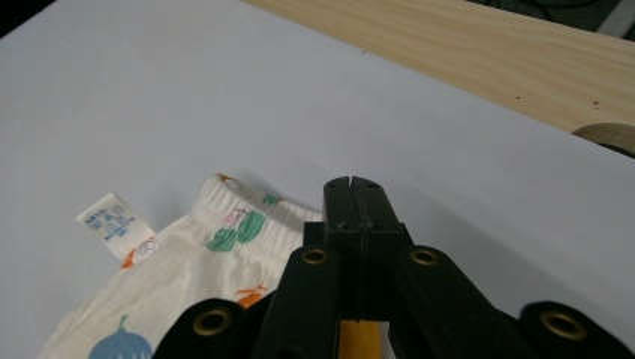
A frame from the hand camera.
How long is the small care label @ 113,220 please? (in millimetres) It measures roughly 29 millimetres.
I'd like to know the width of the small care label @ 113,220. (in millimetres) It's about 21 millimetres across.
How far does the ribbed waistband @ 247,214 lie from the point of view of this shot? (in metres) It's roughly 0.142 metres from the lens.
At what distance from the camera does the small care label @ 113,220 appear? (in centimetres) 16.1 centimetres.
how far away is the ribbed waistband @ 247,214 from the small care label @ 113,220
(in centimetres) About 7.4 centimetres.
